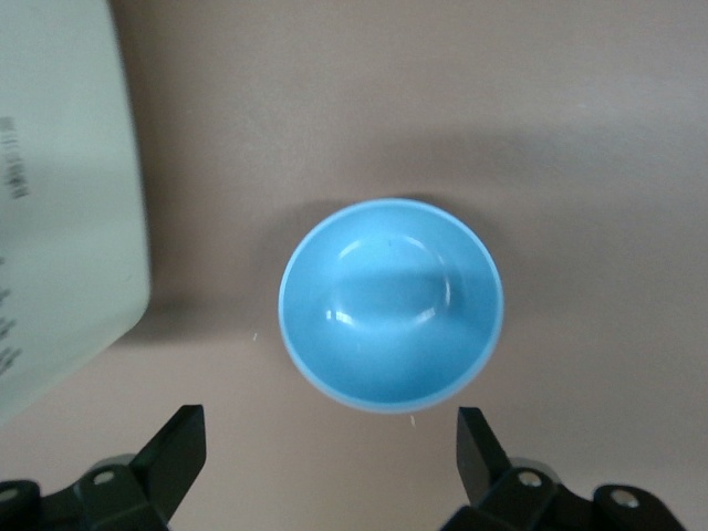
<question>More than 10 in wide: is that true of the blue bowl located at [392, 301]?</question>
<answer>no</answer>
